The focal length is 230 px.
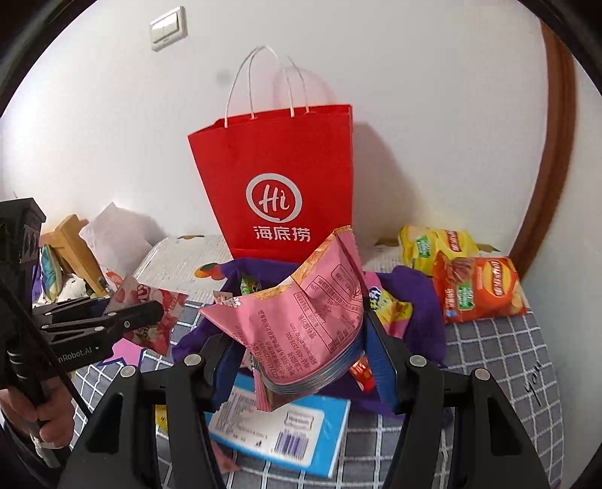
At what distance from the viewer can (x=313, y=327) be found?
0.299ft

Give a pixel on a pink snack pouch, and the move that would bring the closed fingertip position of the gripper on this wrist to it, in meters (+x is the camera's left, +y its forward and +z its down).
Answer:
[301, 312], offset (0.003, -0.033, -0.013)

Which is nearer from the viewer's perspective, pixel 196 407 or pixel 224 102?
pixel 196 407

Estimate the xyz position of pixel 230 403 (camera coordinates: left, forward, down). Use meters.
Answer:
(0.082, 0.205, 0.160)

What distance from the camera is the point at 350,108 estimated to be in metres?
0.276

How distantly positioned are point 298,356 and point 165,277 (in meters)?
0.473

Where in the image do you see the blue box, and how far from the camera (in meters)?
[294, 432], 0.180 meters

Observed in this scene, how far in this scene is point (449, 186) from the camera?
387 millimetres

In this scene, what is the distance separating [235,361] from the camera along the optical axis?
87mm

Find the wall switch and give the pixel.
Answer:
[168, 28]

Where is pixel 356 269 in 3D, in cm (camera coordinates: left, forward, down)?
(-2.5, 11.2, 0.7)

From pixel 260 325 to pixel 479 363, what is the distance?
34.2cm

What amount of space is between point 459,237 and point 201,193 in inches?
21.81

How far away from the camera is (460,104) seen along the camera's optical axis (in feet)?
0.903

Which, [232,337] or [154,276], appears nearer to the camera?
[232,337]

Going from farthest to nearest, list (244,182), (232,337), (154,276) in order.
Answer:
(154,276) → (244,182) → (232,337)

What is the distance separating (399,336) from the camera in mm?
292

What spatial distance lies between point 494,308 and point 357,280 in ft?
1.106

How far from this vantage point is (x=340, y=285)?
108mm

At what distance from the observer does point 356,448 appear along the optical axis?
19.9cm
